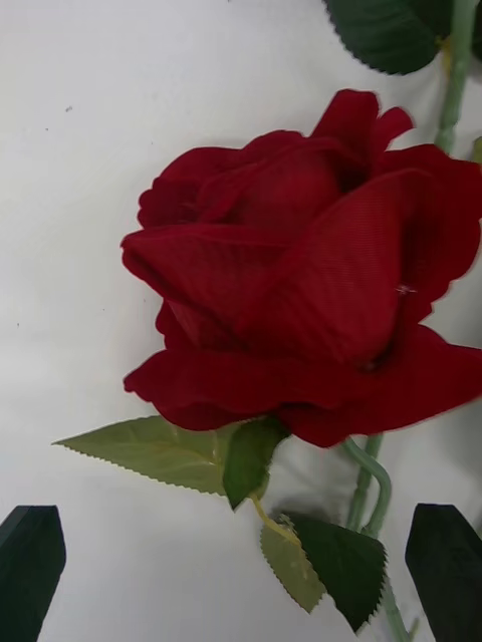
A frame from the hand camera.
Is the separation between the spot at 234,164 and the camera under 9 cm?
No
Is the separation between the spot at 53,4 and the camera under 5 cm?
No
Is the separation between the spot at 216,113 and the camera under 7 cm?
No
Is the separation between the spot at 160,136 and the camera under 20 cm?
Yes
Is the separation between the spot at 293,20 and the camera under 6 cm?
No
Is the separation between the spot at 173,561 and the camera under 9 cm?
No
